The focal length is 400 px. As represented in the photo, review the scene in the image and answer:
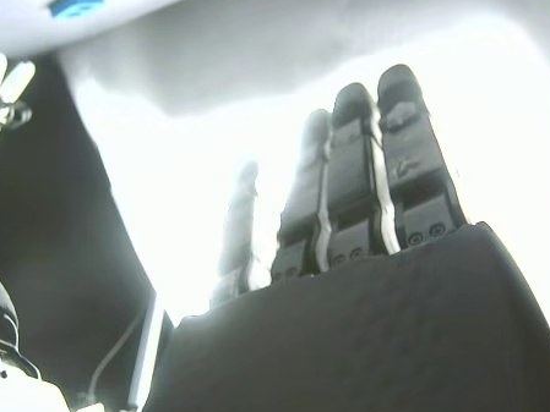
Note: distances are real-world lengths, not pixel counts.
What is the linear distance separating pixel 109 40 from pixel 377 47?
324 mm

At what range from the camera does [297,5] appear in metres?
0.35

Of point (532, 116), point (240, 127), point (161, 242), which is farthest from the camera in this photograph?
point (161, 242)

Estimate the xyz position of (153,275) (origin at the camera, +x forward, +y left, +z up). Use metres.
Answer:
(0.658, 0.197, -0.114)

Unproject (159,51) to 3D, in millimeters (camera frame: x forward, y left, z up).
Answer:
(450, 127, 171)

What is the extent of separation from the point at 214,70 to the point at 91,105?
0.22 metres

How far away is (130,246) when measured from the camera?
64.6 cm

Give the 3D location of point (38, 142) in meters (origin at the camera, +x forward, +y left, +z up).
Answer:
(0.643, 0.374, 0.101)

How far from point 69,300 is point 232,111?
1.455 feet

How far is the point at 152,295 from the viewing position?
0.67 m

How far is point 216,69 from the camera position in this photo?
42.2 cm

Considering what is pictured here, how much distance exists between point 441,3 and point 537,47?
7.2cm

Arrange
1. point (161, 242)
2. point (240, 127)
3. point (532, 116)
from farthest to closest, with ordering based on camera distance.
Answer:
point (161, 242) > point (240, 127) > point (532, 116)

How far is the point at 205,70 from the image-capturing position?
16.95 inches

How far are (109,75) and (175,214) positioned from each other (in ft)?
0.65

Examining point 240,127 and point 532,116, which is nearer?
point 532,116

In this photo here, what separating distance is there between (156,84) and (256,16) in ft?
0.54

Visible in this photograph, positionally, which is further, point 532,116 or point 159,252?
point 159,252

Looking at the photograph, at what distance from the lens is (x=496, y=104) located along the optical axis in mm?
297

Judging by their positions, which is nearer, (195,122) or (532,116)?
(532,116)

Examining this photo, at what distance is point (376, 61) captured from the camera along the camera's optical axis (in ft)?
1.09

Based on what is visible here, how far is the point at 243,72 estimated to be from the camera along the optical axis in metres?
0.41

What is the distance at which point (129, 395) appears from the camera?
588 mm
